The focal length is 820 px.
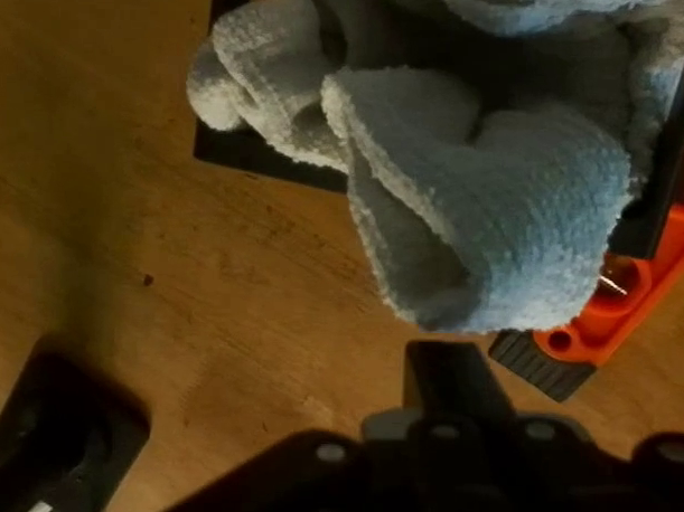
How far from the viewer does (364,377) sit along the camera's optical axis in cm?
40.2

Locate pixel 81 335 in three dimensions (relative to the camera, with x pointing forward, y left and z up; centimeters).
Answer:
(43.2, 14.0, -4.3)

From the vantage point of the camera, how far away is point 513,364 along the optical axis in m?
0.37

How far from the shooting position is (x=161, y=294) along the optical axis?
16.33 inches

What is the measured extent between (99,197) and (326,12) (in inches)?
8.67

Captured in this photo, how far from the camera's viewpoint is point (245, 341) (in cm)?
41.1

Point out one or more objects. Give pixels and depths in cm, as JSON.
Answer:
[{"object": "black box", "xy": [646, 234], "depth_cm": 22.6}, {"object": "pale cloth", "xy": [506, 202], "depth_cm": 17.5}]

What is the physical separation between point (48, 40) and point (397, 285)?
28.2cm

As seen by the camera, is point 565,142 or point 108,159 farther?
point 108,159

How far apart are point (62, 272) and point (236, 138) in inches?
8.75

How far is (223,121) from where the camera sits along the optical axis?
0.24 meters

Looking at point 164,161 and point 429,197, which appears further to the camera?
point 164,161

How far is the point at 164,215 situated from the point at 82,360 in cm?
9.9

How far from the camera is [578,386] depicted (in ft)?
1.21

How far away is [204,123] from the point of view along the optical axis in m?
0.24

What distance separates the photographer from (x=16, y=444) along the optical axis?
1.378 feet

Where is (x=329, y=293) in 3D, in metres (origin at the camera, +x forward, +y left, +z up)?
(0.394, 0.006, -0.018)
